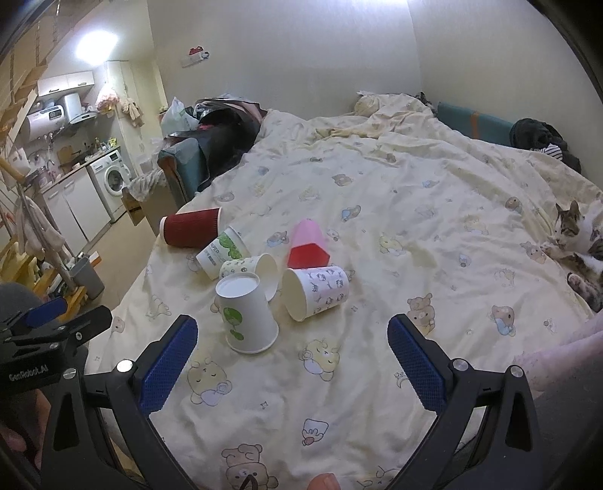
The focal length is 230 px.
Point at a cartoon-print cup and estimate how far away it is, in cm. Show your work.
Position in the image: (311, 291)
Edge pixels: (314, 268), (316, 313)
Span in the image = √((316 - 314)² + (313 - 268)²) = 45 px
Actual span ≈ 5.6 cm
Distance = focal length · actual span / span in the image = 230 · 5.6 / 45 = 28.6 cm
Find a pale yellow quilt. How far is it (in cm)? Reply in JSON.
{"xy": [434, 220], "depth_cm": 41.1}
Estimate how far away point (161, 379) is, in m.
0.069
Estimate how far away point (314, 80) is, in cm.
134.5
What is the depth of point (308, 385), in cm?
22.4
